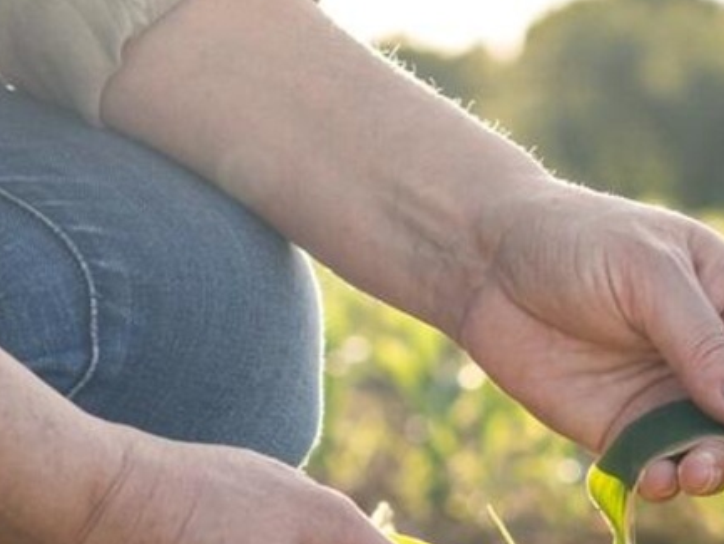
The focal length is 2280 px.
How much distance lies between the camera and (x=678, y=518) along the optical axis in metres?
3.63

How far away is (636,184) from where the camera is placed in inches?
1822

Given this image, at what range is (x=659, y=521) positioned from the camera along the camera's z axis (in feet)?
12.0

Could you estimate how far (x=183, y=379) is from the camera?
1.47 meters

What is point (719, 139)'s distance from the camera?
4853 centimetres

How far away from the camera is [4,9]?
154 centimetres

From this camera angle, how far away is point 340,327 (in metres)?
5.88

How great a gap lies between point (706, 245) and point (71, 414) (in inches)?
18.5

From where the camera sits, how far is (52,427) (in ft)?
3.33

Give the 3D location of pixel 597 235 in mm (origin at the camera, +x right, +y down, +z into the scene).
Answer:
(139, -22, 1354)

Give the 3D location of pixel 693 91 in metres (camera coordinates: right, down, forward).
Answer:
(7.05, -3.86, 49.06)

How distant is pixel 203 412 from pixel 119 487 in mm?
455

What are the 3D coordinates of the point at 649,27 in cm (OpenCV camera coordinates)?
(655, -558, 5237)

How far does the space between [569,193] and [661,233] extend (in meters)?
0.09

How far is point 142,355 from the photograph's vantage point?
1.44 metres
